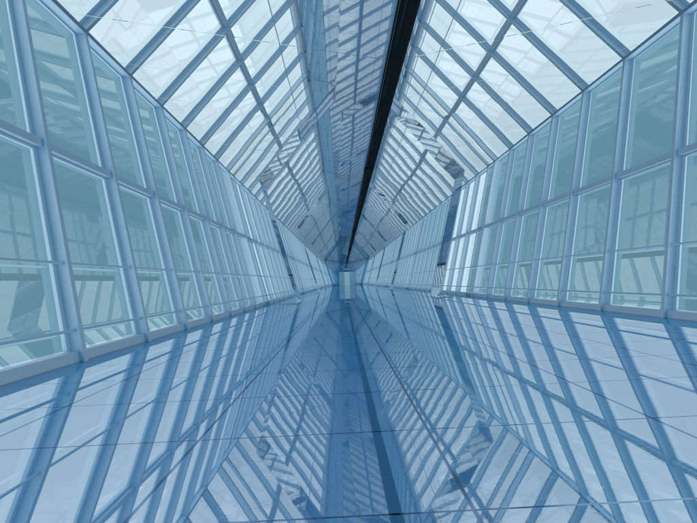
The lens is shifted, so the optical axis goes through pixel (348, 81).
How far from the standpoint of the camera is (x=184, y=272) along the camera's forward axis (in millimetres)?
23738

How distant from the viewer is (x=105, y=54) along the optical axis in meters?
9.79

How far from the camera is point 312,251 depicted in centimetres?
5662

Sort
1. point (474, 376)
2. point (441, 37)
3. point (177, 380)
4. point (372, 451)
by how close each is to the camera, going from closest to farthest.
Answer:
1. point (372, 451)
2. point (474, 376)
3. point (177, 380)
4. point (441, 37)

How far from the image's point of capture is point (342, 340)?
6531mm

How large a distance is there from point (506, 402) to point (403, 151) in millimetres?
11678

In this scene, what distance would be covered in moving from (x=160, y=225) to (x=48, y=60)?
31.1m

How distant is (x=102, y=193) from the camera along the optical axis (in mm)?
28293

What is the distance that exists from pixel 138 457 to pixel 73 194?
30.4 meters

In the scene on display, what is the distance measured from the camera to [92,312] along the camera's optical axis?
82.3 ft

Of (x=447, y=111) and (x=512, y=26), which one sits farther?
(x=447, y=111)

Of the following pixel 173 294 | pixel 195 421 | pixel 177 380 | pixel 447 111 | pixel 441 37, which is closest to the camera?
pixel 195 421

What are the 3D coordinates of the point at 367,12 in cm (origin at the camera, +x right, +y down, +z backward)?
(23, -82, -682)

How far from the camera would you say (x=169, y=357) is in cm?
562

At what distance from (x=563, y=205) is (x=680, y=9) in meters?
23.7

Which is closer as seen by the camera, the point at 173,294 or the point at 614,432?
the point at 614,432

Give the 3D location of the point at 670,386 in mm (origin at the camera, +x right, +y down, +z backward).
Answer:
(1818, 1718, -3251)

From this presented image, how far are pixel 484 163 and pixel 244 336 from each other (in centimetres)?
1412

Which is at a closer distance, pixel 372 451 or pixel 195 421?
pixel 372 451

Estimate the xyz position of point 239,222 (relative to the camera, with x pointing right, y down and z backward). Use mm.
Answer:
(-3741, 4810, -19737)

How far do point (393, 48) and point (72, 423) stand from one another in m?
5.89

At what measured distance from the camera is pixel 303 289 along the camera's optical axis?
3751cm

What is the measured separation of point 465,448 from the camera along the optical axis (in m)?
2.25
